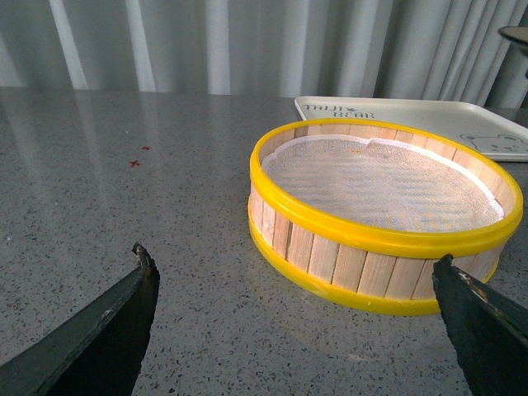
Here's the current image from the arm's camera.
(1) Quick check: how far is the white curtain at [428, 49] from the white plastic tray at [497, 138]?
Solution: 0.231 meters
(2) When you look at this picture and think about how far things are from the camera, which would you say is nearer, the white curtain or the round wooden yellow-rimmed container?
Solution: the round wooden yellow-rimmed container
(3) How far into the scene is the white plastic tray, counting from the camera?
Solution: 0.555 meters
